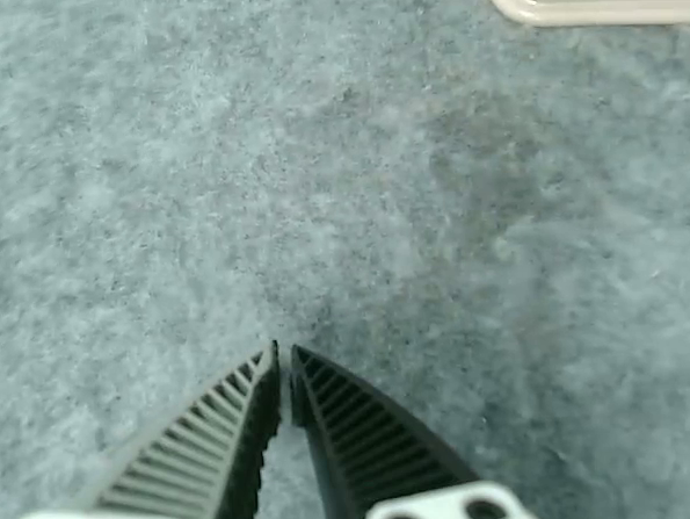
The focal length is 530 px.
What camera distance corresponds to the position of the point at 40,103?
0.169m

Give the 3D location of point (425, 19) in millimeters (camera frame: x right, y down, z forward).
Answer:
(25, -76, 169)

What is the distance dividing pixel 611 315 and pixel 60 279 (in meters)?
0.162

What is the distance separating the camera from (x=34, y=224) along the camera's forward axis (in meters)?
0.162

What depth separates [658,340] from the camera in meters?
0.149

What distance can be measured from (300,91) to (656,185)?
4.32 inches

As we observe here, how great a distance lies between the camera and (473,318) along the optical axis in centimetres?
15.3

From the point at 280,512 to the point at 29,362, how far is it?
0.285 ft

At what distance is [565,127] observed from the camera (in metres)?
0.162

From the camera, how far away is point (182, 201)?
0.532 ft

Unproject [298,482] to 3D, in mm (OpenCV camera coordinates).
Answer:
(-12, 59, 140)

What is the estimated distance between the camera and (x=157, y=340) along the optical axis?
0.155 m

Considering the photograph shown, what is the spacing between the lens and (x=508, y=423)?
147mm

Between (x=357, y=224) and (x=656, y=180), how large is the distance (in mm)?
88

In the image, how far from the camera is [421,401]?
14.9 cm

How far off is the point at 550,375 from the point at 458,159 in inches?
2.66

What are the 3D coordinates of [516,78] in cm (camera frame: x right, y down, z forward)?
(5.3, -5.5, 16.5)

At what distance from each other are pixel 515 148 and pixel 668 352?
0.071m
